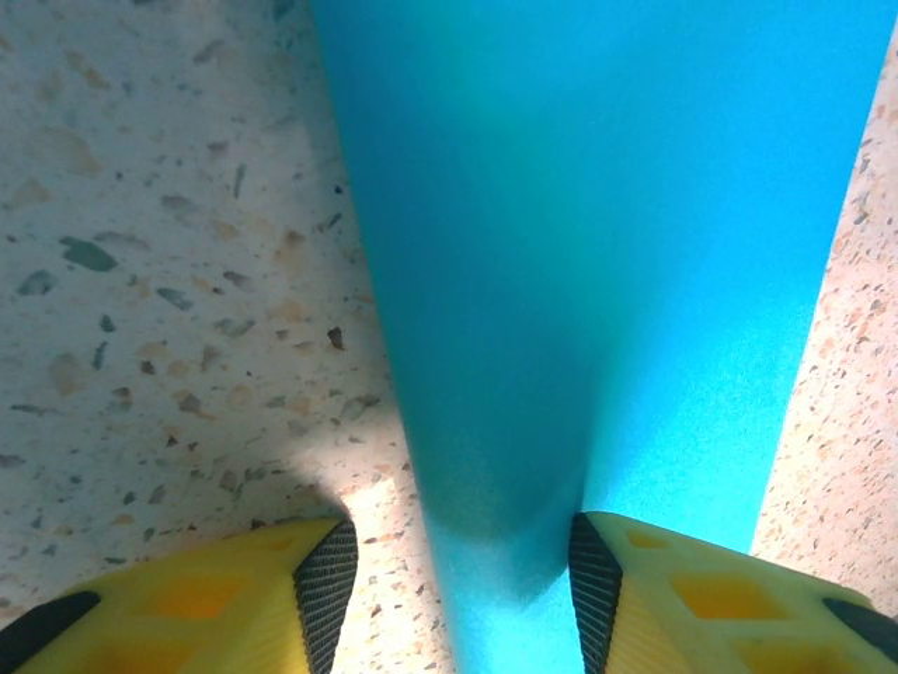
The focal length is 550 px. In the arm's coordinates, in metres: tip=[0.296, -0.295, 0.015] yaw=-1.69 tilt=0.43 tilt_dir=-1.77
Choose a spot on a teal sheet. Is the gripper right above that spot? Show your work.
Teal sheet: pixel (599, 186)
Spot straight below the gripper: (452, 530)
Gap right in the image ~ 0.023 m
Gap up in the image ~ 0.056 m
Image right, in the arm's axes = (cos(yaw), sin(yaw)) = (cos(-1.69), sin(-1.69)) = (-0.119, -0.993)
Image up, in the arm's axes = (-sin(yaw), cos(yaw)) = (0.993, -0.119)
Move = gap right * image right + gap up * image up = 0.023 * (-0.119, -0.993) + 0.056 * (0.993, -0.119) = (0.053, -0.030) m
Target = tip + move = (0.296, -0.295) + (0.053, -0.030) = (0.349, -0.325) m
Distance to move = sqrt(0.053**2 + (-0.030)**2) = 0.061 m
Lined up (within 0.02 m)? 0.061 >= 0.02, so no
